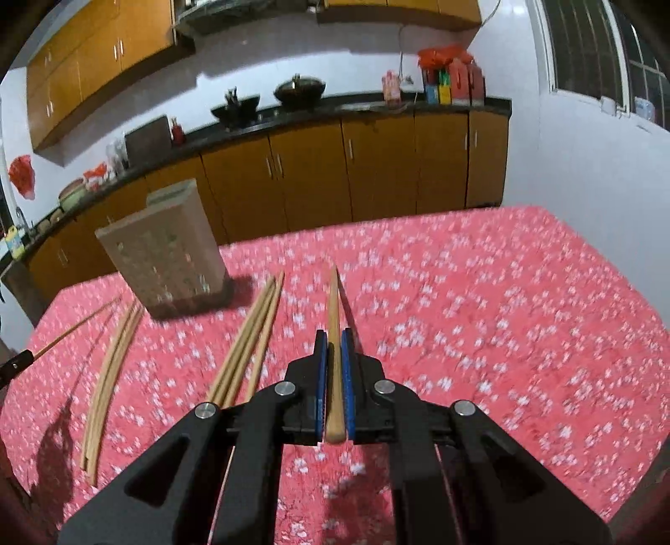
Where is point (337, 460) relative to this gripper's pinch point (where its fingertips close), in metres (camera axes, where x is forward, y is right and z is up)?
(0.018, 0.001, -0.095)

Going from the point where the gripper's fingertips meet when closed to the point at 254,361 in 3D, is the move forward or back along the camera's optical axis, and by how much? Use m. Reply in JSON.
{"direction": "forward", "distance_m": 0.093}

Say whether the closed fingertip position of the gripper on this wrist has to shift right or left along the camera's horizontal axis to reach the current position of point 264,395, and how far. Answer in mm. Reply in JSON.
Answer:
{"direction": "left", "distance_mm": 22}

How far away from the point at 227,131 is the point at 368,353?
1.52m

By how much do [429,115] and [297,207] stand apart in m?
0.92

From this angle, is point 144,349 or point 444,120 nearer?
point 144,349

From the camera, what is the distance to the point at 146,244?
0.22 metres

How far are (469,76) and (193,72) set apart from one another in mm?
1910

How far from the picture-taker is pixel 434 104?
1.17m

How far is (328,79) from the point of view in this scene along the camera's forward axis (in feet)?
4.72

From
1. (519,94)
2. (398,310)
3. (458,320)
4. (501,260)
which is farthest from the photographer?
(519,94)

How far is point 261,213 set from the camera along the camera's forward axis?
139.2cm

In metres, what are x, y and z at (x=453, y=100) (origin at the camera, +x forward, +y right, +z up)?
(1.344, 0.818, 1.176)

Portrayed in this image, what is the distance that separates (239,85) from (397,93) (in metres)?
1.10

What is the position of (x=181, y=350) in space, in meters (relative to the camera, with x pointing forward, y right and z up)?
(0.242, -0.169, -0.086)

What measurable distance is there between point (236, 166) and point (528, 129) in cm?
175.9

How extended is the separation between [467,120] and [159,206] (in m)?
1.63

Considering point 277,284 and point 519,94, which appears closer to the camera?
point 277,284

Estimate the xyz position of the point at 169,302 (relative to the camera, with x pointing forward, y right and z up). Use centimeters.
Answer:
(27.5, -20.5, -3.8)

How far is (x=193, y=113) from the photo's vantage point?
1388 millimetres

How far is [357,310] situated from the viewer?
0.27 meters

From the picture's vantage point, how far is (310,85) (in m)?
1.17

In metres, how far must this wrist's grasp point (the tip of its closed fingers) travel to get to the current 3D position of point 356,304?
0.14

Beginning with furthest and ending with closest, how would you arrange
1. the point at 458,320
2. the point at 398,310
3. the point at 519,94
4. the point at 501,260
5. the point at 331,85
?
the point at 331,85 → the point at 519,94 → the point at 501,260 → the point at 398,310 → the point at 458,320

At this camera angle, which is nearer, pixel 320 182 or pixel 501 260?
pixel 501 260

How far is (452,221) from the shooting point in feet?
1.28

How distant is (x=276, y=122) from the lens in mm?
1119
